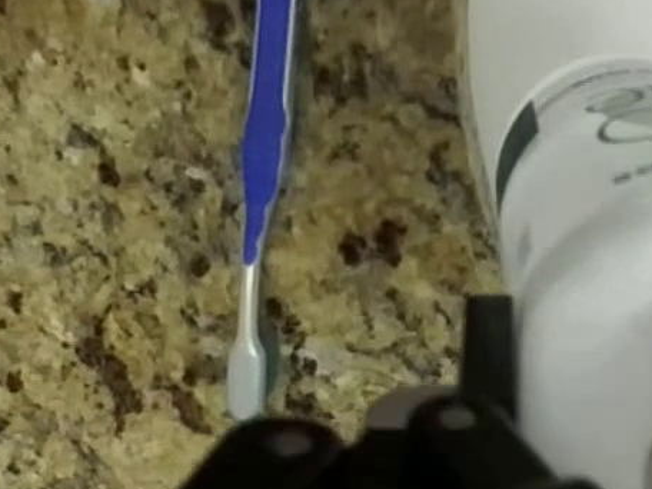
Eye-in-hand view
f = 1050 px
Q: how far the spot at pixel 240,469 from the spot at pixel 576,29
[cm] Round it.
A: 19
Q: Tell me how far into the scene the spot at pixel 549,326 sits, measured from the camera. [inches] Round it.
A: 5
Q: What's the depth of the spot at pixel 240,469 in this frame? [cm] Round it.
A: 11
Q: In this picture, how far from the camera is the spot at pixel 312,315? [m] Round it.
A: 0.31
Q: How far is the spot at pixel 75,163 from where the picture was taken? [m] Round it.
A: 0.32
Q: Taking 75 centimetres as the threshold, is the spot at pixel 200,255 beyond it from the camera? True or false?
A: false
